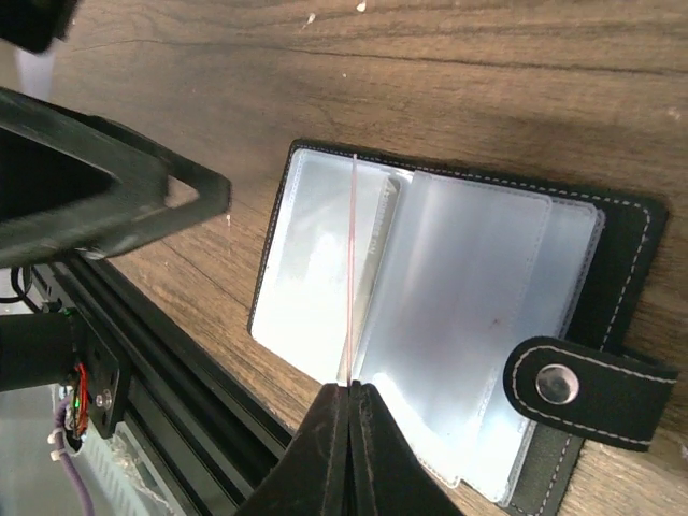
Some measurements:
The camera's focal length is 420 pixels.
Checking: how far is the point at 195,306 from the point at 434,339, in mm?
around 176mm
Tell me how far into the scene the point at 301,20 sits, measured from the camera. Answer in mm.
around 214mm
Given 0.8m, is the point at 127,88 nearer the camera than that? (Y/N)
Y
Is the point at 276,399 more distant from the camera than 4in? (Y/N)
Y
